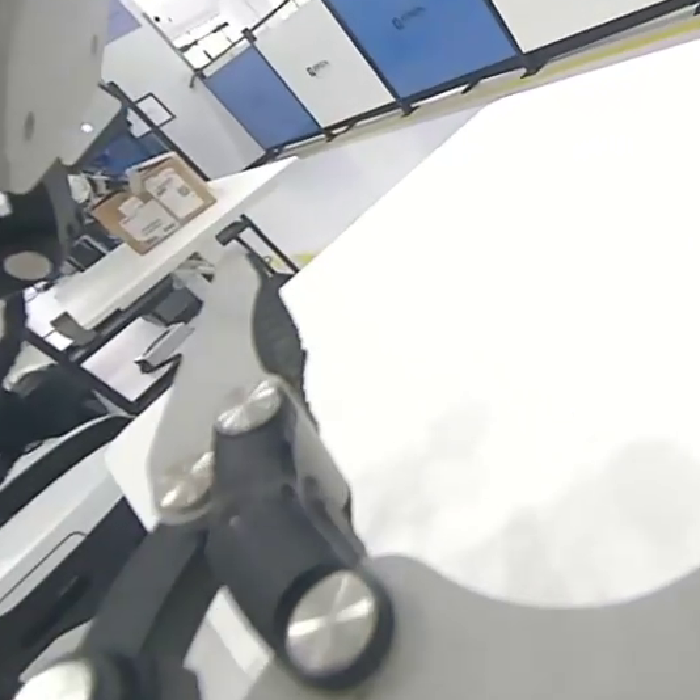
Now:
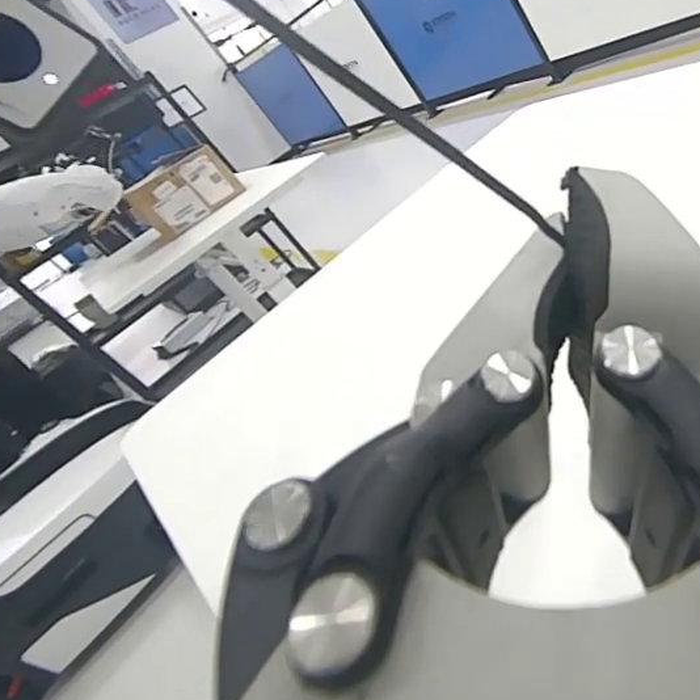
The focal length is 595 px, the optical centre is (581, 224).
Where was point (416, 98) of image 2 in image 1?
[389, 97]
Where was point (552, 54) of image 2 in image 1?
[525, 46]
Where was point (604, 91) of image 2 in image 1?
[577, 81]
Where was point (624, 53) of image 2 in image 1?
[596, 41]
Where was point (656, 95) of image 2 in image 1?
[621, 84]
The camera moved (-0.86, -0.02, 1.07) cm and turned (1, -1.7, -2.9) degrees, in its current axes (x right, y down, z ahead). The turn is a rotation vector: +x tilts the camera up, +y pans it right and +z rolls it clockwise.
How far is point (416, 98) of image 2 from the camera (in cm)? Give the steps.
Match in image 1: (389, 97)
Lens distortion: small
Corrected for the turn = (389, 97) rotated by (-1, 1.7, 2.9) degrees = (415, 100)
Shift in y = 100 - 98 = 2 px, too small to triangulate
Depth ≈ 429.2 cm
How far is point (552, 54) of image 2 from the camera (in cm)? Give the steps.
Match in image 1: (525, 46)
Lens distortion: small
Corrected for the turn = (525, 46) rotated by (-1, 1.7, 2.9) degrees = (552, 55)
Shift in y = 55 - 54 = 1 px, too small to triangulate
Depth ≈ 345.7 cm
